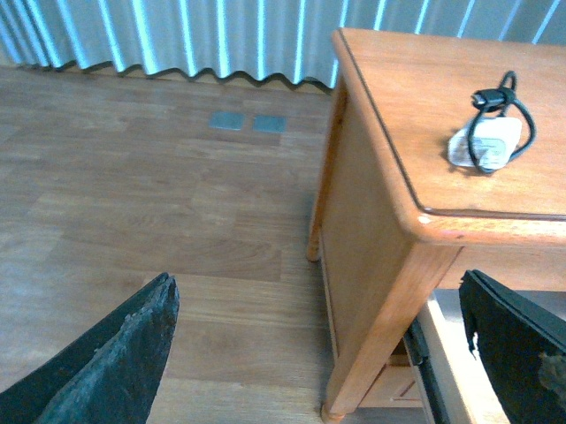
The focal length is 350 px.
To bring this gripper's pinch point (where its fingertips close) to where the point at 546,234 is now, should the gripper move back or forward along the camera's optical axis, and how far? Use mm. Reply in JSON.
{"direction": "forward", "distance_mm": 141}

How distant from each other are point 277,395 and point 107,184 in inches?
31.12

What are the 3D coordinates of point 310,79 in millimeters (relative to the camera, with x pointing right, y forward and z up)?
(136, 1701, 667)

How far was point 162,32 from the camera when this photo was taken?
4.997 feet

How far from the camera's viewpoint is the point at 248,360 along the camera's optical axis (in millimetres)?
682

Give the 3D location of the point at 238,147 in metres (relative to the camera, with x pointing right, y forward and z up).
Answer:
(-0.159, 1.268, 0.248)

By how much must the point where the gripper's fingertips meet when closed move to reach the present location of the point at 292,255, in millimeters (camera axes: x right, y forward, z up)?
(14, 792, -80)

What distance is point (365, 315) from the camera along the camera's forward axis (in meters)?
0.37

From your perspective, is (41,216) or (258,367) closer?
(258,367)

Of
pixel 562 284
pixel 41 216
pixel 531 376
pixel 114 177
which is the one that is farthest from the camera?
pixel 114 177

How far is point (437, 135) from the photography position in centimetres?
31.3

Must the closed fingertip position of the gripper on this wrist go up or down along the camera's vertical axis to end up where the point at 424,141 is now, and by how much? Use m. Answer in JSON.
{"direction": "up", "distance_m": 0.083}

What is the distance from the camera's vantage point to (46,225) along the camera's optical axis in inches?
35.95

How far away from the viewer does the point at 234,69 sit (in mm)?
1682

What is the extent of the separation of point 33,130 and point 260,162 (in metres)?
0.83

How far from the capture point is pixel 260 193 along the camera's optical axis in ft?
3.53

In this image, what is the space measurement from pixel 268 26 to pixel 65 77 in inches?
38.12

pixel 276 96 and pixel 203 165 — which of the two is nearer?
pixel 203 165

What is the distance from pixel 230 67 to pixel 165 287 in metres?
1.75

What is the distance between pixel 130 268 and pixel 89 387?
0.84m

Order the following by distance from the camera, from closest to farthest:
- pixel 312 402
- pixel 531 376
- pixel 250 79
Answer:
pixel 531 376, pixel 312 402, pixel 250 79

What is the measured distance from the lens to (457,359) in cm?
29.7

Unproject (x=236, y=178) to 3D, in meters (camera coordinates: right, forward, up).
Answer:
(-0.147, 1.127, 0.121)

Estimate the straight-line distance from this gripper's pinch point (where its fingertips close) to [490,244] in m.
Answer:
0.20

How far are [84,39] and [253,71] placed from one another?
75.3 cm

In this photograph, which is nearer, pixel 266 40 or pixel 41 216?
pixel 41 216

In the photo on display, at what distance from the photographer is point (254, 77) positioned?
1696 millimetres
